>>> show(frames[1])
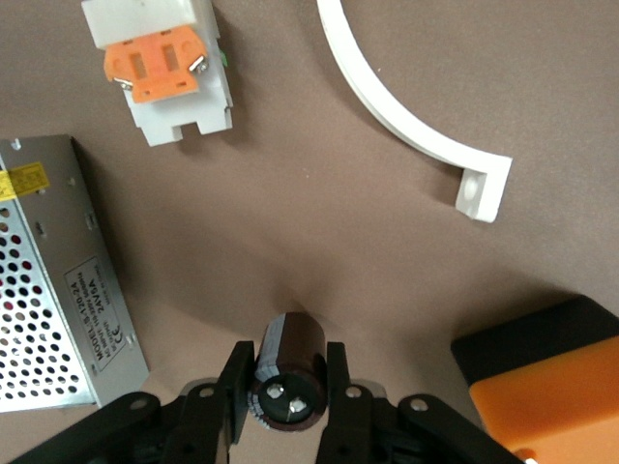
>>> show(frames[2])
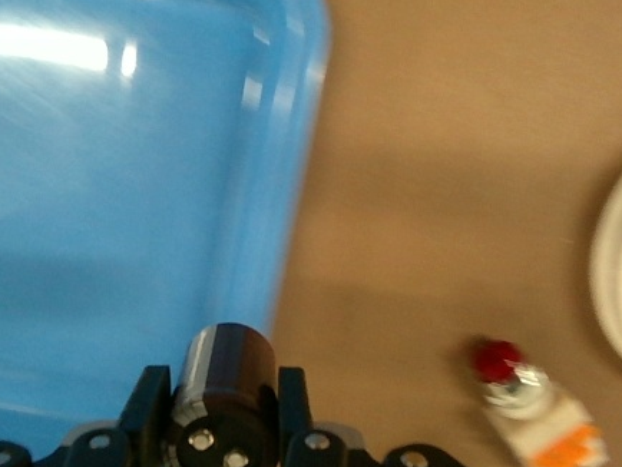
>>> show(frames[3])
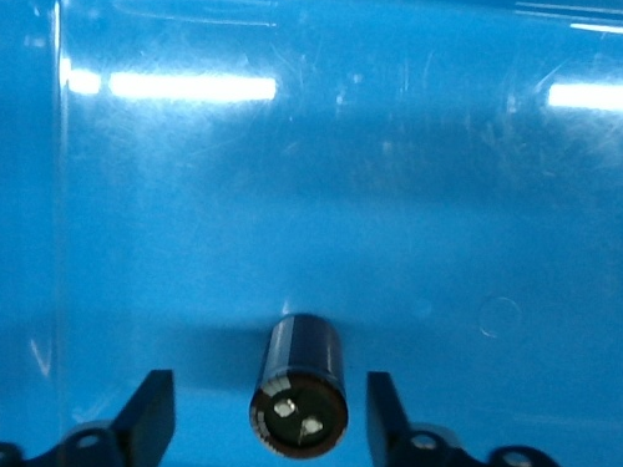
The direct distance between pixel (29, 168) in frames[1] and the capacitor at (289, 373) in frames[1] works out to 0.122 m.
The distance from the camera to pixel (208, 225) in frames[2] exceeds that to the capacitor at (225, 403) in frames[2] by 0.138 m.
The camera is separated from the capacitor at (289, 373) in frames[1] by 0.131 m.
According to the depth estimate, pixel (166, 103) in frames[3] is 0.170 m from the camera.
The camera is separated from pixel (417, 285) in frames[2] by 0.294 m.
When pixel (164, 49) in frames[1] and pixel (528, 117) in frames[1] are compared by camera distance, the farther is pixel (528, 117) in frames[1].
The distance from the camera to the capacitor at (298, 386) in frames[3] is 0.144 m.
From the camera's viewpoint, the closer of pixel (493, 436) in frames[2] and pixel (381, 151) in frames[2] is pixel (381, 151) in frames[2].
